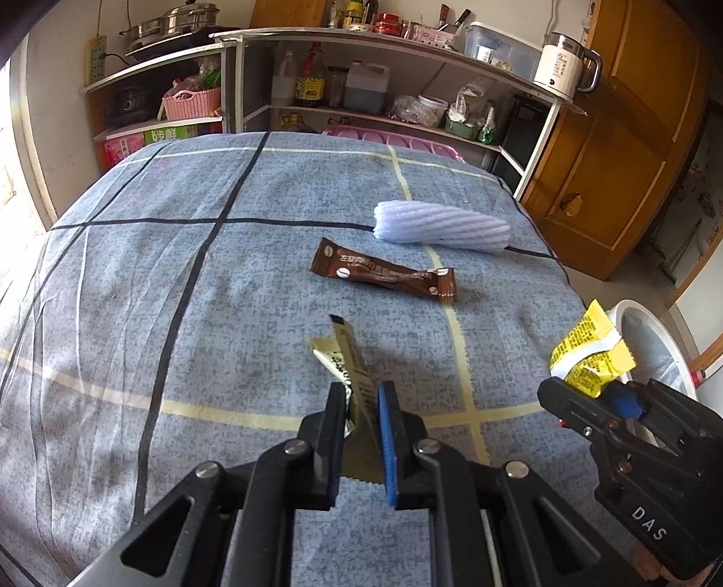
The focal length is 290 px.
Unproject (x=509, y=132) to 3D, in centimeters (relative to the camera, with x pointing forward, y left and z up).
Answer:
(99.1, -62.9, 70.3)

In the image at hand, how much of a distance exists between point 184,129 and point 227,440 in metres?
1.119

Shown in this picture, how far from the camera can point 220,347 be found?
140mm

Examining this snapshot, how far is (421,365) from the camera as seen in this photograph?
0.153 metres

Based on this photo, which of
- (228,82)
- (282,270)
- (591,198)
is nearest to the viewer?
(282,270)

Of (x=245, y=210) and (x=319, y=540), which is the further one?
(x=245, y=210)

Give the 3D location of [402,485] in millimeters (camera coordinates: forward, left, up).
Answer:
(63, -11, -50)

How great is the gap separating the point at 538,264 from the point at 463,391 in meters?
0.171

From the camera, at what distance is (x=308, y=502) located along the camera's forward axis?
0.202 ft

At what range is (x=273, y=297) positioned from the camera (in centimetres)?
16.9

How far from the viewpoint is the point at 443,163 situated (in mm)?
359

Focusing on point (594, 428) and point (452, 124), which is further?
point (452, 124)

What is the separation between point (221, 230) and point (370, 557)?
0.231 m

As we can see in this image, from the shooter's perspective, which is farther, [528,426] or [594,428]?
[528,426]

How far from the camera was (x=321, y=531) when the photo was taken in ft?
0.295

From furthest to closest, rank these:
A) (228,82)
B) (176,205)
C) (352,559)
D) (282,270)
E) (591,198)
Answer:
1. (591,198)
2. (228,82)
3. (176,205)
4. (282,270)
5. (352,559)

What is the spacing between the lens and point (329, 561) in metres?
0.080

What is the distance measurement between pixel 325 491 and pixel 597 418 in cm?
12.1

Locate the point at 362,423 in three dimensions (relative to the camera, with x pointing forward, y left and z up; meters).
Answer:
(0.108, 0.000, -0.052)

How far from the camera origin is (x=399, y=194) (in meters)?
0.278

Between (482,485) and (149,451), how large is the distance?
0.458ft

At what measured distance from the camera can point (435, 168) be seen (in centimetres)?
33.9

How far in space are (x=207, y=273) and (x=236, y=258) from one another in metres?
0.023
